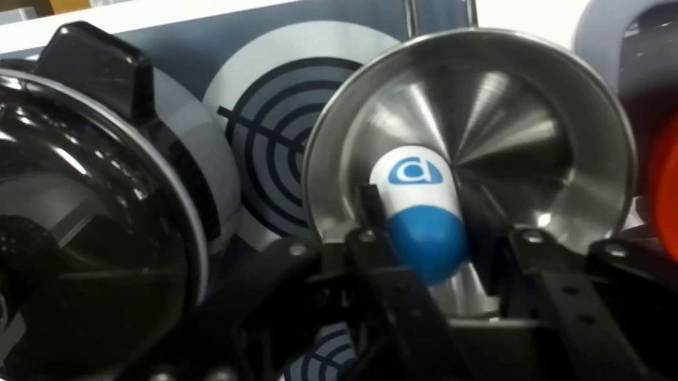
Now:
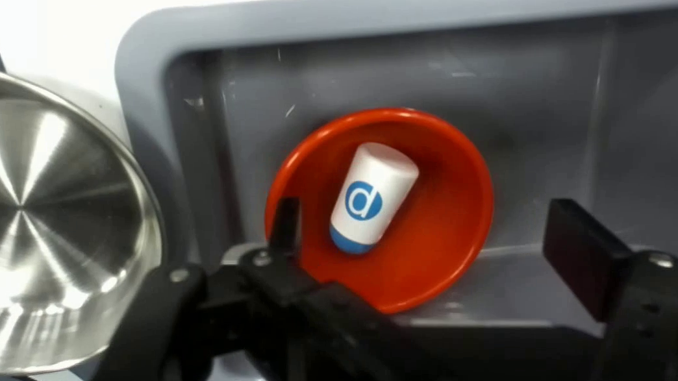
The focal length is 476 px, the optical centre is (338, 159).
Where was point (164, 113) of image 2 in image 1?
[616, 69]
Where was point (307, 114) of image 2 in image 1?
[662, 76]
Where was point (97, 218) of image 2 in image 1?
[521, 174]
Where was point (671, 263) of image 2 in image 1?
on the gripper
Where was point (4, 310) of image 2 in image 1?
hidden
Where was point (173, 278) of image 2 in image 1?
on the gripper
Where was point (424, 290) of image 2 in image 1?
out of view
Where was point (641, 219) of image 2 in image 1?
out of view
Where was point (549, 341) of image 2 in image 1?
on the gripper
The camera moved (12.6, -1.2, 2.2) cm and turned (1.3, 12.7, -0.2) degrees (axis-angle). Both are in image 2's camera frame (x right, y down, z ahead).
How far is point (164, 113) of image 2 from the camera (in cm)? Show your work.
Same point in image 1: (616, 69)
Lens distortion: small
With the camera's turn undone = (616, 69) rotated by (-1.3, -12.7, 0.2) degrees = (488, 89)
Shift in x = 488 − 164 = 324 px
Pixels from centre = 488 − 338 = 150 px
Depth = (focal length × move right − pixels from centre × move ahead) ÷ shift = (476 × 12.6 − 150 × 2.2) ÷ 324 = (5997.6 − 330) ÷ 324 = 5667.6 ÷ 324 = 17.5 cm
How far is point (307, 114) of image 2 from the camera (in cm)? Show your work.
Same point in image 1: (662, 76)
Lens distortion: small
With the camera's turn undone = (662, 76) rotated by (-1.3, -12.7, 0.2) degrees = (525, 97)
Shift in x = 525 − 307 = 218 px
Pixels from centre = 525 − 338 = 187 px
Depth = (focal length × move right − pixels from centre × move ahead) ÷ shift = (476 × 12.6 − 187 × 2.2) ÷ 218 = (5997.6 − 411.4) ÷ 218 = 5586.2 ÷ 218 = 25.6 cm
